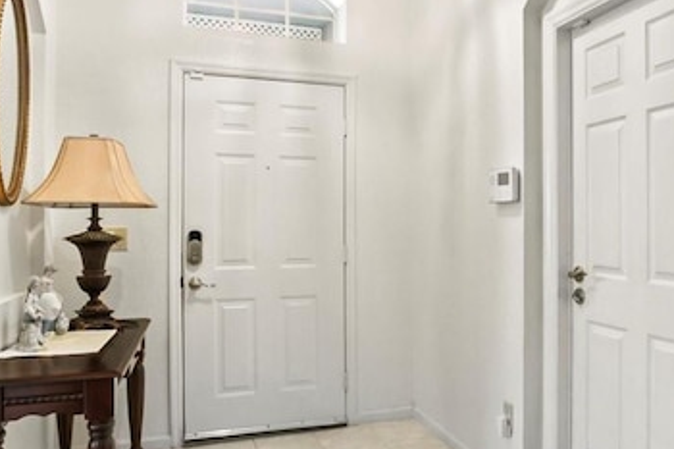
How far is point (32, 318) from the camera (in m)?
2.203
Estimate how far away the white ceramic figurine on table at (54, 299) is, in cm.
237.7
